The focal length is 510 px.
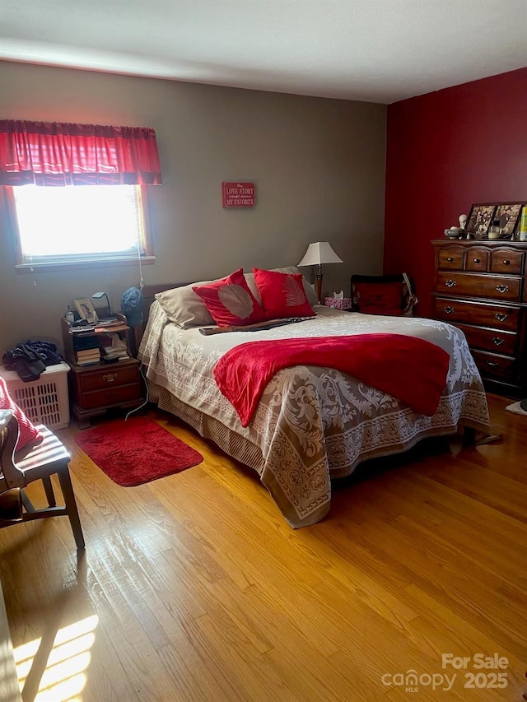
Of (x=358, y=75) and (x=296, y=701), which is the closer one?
(x=296, y=701)

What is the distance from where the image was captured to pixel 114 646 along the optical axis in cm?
170

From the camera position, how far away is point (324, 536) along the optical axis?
2268mm

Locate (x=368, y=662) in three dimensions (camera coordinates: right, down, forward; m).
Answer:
(0.33, 0.98, 1.62)

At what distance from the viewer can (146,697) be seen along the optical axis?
1516 mm

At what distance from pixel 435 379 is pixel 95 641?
203cm

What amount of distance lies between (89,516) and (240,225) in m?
2.75

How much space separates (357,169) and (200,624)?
4.31 meters

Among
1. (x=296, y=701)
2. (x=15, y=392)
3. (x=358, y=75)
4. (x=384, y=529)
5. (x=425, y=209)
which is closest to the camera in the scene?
(x=296, y=701)

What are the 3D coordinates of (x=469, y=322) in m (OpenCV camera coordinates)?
(1.62, -0.23, 4.03)

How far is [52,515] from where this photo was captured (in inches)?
86.7

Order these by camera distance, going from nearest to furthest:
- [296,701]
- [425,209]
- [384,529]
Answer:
[296,701]
[384,529]
[425,209]

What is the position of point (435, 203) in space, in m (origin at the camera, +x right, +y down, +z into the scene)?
(1.56, -1.34, 4.67)

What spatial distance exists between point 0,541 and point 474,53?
400cm

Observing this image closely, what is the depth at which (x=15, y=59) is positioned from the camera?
3285mm

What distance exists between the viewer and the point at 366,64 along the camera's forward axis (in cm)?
361

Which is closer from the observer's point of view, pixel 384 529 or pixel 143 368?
pixel 384 529

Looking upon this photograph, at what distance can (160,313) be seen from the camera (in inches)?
150

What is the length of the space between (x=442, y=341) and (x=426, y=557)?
1281mm

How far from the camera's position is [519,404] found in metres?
3.68

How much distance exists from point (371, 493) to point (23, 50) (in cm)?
329

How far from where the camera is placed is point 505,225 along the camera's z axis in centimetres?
398

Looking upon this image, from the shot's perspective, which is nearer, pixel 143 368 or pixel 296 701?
pixel 296 701
